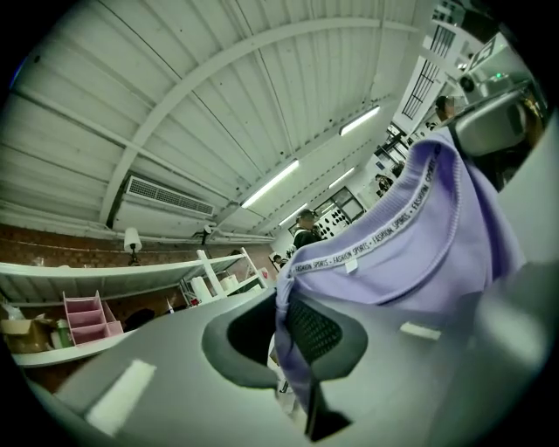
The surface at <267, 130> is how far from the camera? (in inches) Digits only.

62.4

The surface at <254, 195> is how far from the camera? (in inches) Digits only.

81.9

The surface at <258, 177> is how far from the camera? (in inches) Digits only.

93.3

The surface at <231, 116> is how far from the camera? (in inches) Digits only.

45.4

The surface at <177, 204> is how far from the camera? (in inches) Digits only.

53.6

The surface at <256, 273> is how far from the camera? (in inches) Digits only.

84.8

